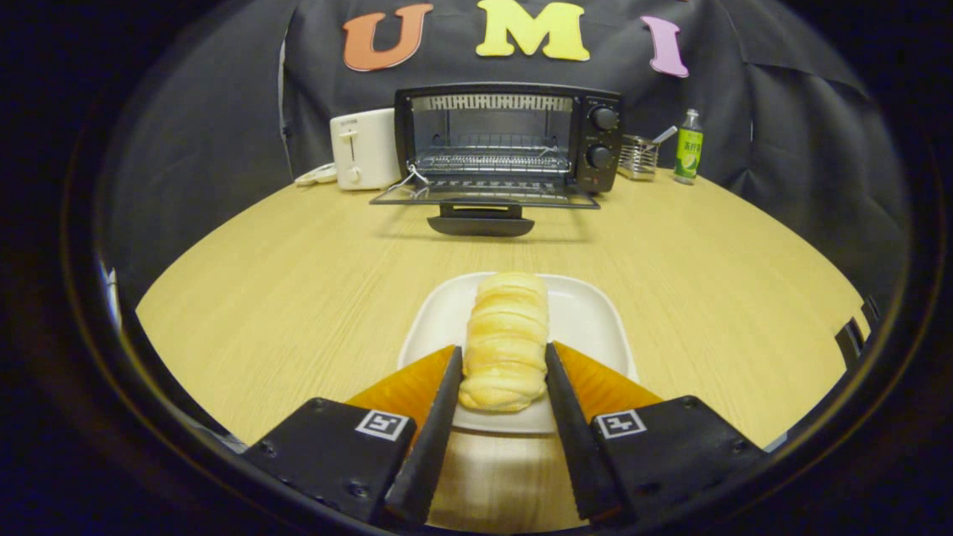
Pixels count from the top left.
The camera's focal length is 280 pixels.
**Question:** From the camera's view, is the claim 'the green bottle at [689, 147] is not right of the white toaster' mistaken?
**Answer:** yes

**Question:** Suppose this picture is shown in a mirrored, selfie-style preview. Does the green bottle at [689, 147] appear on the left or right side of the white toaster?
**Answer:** left

